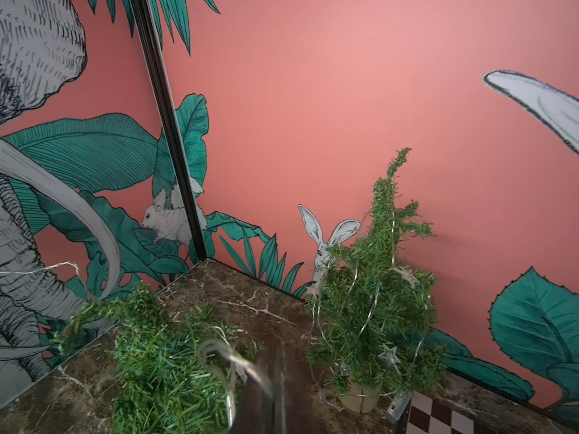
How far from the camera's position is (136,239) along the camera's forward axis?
0.744 metres

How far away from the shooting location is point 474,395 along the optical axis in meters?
0.524

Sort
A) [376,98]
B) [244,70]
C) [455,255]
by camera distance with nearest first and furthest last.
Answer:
[376,98] → [455,255] → [244,70]

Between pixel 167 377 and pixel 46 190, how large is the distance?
586 mm

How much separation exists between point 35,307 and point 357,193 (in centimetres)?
83.0

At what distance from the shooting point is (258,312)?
711 millimetres

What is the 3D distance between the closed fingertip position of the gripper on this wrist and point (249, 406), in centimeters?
3.1

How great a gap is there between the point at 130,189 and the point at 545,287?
0.972 metres

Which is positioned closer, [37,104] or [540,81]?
[540,81]

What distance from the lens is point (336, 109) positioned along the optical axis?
0.518 metres

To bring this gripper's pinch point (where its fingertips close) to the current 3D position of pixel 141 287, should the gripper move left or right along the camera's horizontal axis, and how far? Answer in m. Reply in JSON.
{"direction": "left", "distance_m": 0.126}

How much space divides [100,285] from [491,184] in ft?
3.157

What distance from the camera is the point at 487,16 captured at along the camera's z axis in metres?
0.372

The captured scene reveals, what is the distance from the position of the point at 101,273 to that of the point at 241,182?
1.590 ft

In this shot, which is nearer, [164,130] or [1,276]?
[1,276]

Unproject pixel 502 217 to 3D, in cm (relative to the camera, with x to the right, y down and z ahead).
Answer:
(36.2, 0.1, 44.7)

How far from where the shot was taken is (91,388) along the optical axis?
525 millimetres

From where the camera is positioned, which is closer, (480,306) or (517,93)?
(517,93)

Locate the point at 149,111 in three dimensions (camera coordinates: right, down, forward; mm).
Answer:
(-429, -298, 715)

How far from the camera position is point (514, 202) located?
432 millimetres

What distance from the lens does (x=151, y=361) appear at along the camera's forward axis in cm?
23.0

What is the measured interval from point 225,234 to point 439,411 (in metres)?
0.709

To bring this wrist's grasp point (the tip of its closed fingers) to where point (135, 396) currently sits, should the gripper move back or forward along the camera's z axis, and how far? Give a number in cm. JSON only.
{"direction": "forward", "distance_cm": 12.4}

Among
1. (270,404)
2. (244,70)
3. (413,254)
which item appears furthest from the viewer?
(244,70)

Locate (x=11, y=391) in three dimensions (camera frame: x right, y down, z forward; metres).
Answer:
(-0.694, 0.404, 0.538)

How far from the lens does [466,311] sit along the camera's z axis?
53.5cm

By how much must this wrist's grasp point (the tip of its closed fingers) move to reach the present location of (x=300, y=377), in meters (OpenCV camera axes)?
(0.031, 0.290, 0.460)
